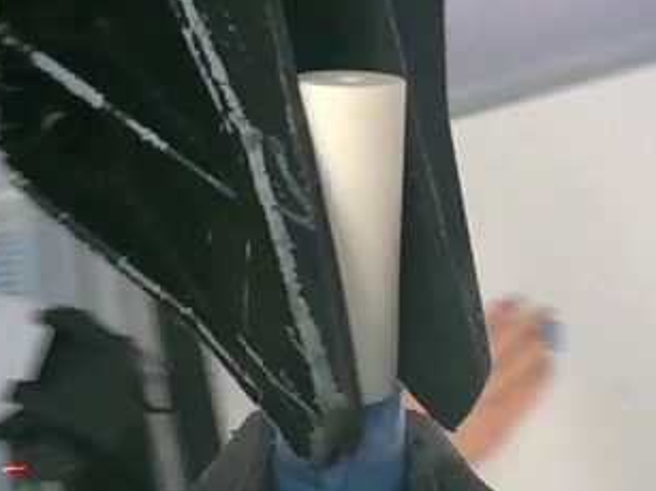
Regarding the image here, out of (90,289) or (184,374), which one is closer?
(184,374)

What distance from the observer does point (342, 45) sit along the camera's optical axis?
4.51 inches

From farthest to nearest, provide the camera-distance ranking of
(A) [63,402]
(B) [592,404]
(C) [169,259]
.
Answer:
(B) [592,404] → (A) [63,402] → (C) [169,259]

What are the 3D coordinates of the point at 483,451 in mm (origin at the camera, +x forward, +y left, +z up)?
(523, -100, -133)

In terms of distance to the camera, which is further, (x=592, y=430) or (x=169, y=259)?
(x=592, y=430)

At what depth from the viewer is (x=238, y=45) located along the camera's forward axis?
0.102m

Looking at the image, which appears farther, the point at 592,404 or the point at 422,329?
the point at 592,404

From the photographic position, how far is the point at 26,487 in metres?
0.564

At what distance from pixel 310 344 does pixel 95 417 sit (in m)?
0.382

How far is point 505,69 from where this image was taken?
811 millimetres

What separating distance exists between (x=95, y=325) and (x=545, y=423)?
0.296 m

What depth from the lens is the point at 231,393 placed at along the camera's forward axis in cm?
59.5

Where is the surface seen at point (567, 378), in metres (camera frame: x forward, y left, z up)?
(0.566, -0.166, -0.093)

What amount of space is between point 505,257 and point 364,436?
0.542 meters

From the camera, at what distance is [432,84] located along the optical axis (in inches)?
4.54

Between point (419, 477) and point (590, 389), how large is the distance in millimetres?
482

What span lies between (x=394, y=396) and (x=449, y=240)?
2.3 centimetres

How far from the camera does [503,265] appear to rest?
63.1cm

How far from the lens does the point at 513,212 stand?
66.3 cm

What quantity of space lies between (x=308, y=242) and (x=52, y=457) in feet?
1.367

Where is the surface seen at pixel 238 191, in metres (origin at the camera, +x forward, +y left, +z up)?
(0.110, 0.012, 0.007)

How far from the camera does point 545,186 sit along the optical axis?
26.60 inches

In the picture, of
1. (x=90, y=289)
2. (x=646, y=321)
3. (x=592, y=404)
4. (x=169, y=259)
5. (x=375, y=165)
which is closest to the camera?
(x=375, y=165)
